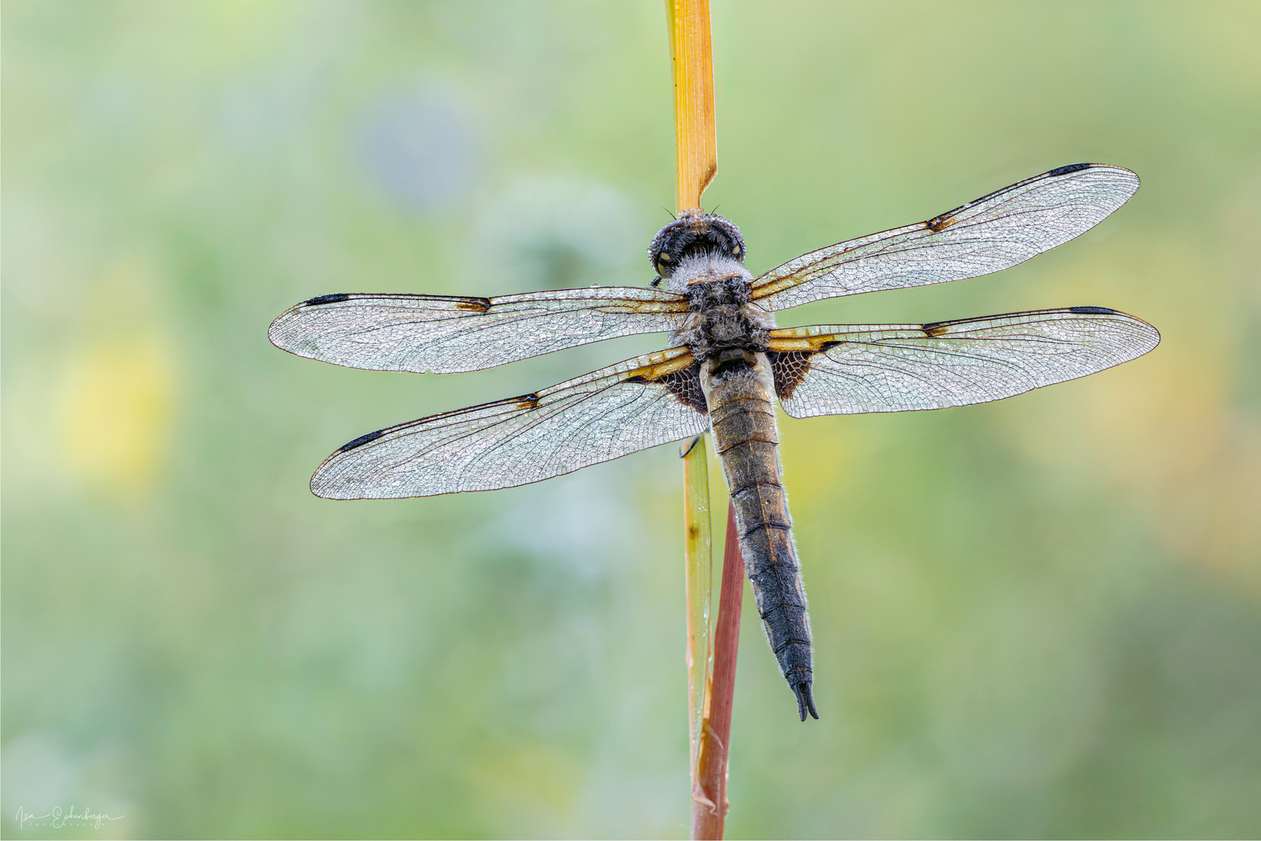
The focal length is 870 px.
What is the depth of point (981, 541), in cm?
10.9
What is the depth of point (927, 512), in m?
0.111
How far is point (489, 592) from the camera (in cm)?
10.3
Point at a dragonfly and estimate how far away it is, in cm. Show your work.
Location: (723, 366)
Endpoints: (319, 466), (1145, 321)
Apparent size = sqrt((1145 - 319)^2 + (466 - 321)^2) = 839 px
Actual size ≈ 7.1 cm
Depth = focal length * actual size / apparent size = 870 * 7.1 / 839 = 7.4 cm
